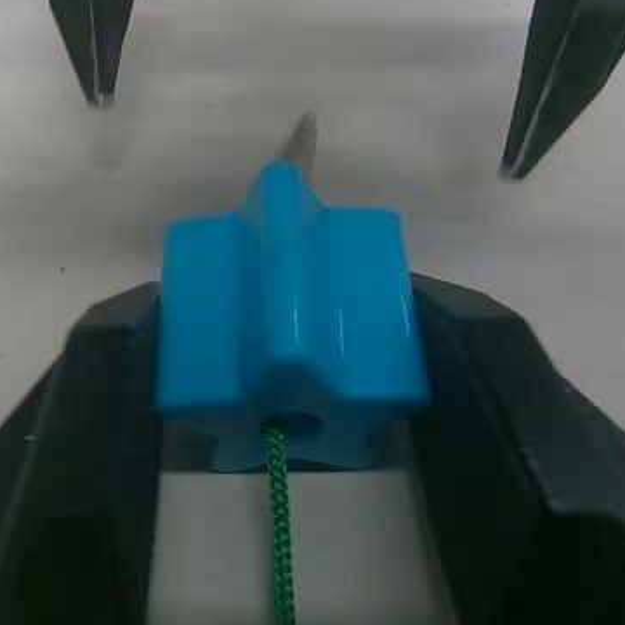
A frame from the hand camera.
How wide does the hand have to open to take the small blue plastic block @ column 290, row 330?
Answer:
0.030 m.
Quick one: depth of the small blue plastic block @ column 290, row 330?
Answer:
0.072 m.
